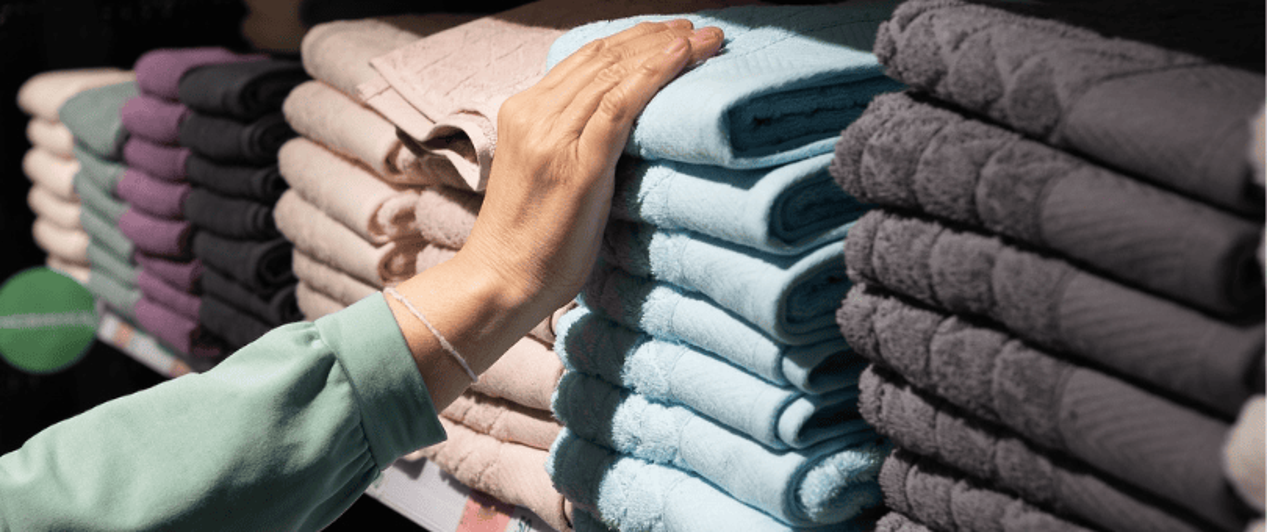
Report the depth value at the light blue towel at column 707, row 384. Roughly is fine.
About 66 cm
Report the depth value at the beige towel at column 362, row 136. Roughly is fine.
About 95 cm
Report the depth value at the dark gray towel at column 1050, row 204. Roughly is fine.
About 50 cm
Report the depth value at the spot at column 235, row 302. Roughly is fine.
About 118 cm
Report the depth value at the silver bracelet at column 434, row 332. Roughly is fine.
About 69 cm
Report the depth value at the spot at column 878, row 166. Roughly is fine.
About 56 cm
